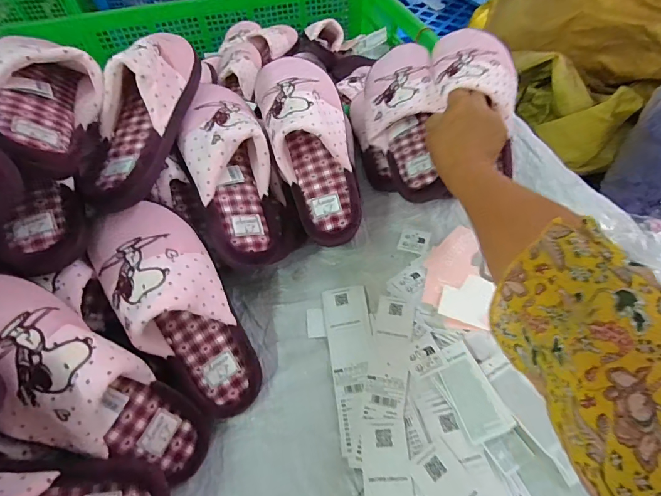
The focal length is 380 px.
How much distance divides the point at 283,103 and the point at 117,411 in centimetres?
35.0

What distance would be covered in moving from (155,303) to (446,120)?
35.7 centimetres

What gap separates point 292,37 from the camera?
3.247 ft

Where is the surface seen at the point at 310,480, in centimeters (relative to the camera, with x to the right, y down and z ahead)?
(-1.8, 21.7, 36.0)

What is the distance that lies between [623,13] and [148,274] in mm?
1214

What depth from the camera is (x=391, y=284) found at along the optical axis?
492 millimetres

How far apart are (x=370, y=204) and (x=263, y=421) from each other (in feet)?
1.08

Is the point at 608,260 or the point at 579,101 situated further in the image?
the point at 579,101

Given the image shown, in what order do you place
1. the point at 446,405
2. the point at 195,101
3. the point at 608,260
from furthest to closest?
1. the point at 195,101
2. the point at 446,405
3. the point at 608,260

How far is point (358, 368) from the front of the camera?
0.42m

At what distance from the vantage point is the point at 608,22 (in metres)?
0.98

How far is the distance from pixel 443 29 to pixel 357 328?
5.534 feet

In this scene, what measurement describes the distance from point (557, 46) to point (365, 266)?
1.10 meters

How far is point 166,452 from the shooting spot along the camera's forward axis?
1.175 ft

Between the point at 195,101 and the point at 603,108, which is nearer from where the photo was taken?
the point at 195,101

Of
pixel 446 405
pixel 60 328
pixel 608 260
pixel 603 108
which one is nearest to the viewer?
pixel 608 260

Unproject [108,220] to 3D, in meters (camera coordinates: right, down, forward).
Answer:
(-0.222, -0.028, 0.386)

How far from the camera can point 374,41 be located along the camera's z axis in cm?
95.1

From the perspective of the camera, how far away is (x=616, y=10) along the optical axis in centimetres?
94.8

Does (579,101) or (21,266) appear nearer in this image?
(21,266)

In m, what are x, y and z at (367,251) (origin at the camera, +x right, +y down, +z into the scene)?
(0.050, 0.005, 0.525)

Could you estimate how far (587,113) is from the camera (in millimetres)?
969

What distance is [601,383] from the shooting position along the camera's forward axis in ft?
0.68
